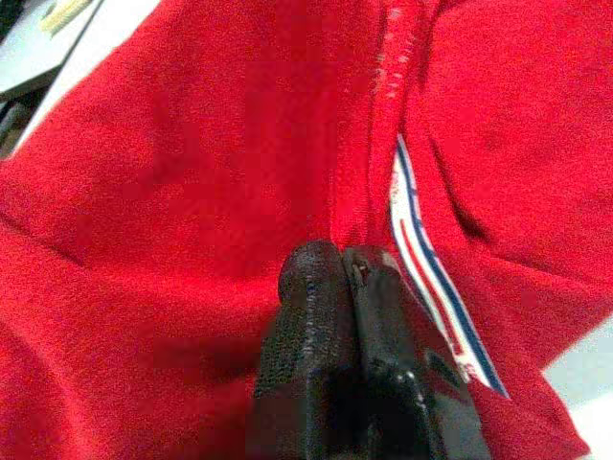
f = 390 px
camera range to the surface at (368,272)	0.079 meters
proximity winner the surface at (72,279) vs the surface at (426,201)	The surface at (72,279)
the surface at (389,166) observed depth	0.116 meters
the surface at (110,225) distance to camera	0.090 meters
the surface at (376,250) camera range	0.089 meters
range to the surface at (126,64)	0.099 meters
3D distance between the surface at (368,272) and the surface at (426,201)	0.041 meters
